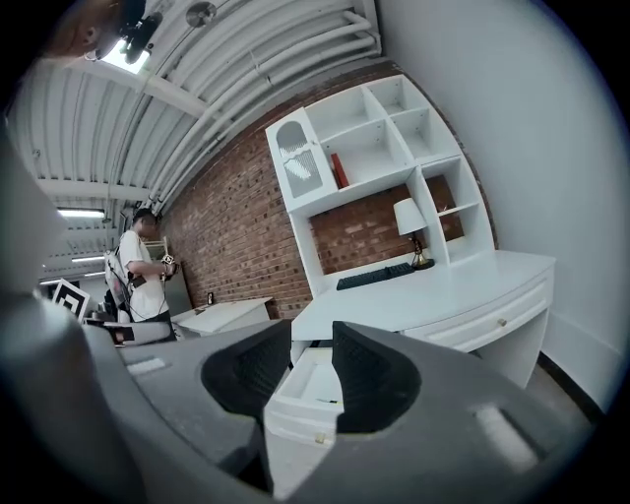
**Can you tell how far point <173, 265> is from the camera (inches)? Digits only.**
40.5

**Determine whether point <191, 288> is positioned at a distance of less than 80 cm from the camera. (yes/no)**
no

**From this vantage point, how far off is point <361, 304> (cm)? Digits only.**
55.0

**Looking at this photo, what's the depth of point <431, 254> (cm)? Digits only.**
71.1

